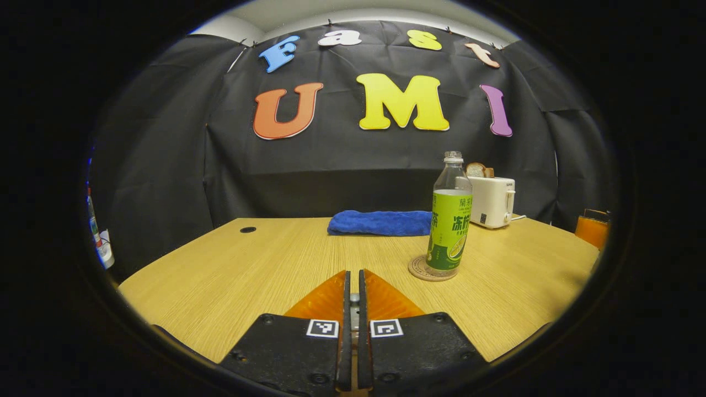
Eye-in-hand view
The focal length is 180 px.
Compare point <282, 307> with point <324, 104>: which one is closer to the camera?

point <282, 307>

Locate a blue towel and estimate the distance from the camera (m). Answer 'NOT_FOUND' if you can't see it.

<380, 223>, 0.44 m

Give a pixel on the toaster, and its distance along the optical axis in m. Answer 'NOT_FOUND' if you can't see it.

<492, 201>, 0.36 m

